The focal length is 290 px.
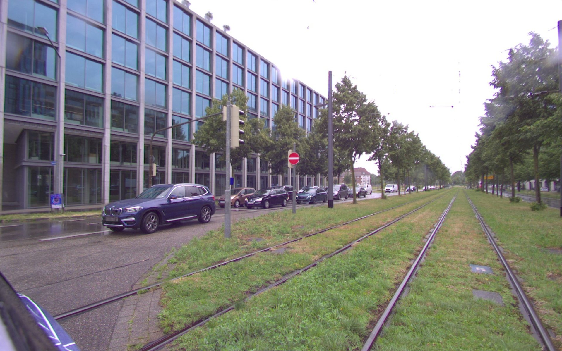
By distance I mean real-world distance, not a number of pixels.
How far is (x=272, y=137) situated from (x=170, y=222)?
1161 inches

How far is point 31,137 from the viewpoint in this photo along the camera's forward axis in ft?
85.2

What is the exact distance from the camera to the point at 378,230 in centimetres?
1040

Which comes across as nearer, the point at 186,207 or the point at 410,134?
the point at 186,207

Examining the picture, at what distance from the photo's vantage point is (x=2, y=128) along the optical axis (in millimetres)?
22846

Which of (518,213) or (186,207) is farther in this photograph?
(518,213)

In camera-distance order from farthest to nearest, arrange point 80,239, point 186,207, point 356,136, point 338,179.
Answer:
point 338,179 → point 356,136 → point 186,207 → point 80,239

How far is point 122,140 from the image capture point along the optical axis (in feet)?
102

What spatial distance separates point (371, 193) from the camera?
57842 millimetres

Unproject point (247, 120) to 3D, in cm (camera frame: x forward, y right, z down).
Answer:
(2855, -286, -519)

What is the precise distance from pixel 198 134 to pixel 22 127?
14.1 meters

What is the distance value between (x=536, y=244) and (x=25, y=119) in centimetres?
3278

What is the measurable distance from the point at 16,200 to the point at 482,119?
49448 millimetres

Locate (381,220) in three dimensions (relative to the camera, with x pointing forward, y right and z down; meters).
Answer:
(13.06, 4.70, 2.03)

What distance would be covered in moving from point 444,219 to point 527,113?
30.0 ft

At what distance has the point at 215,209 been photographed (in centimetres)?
1304

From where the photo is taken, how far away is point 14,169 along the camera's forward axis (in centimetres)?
3344

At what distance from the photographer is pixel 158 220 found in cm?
1031

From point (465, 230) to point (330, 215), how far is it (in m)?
6.20

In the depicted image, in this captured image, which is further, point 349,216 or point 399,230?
point 349,216

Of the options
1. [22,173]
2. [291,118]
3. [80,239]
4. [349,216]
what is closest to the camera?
[80,239]

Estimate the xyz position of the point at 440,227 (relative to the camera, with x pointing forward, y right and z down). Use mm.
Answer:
(11247, 6296, 1993)

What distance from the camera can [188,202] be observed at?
1163 cm
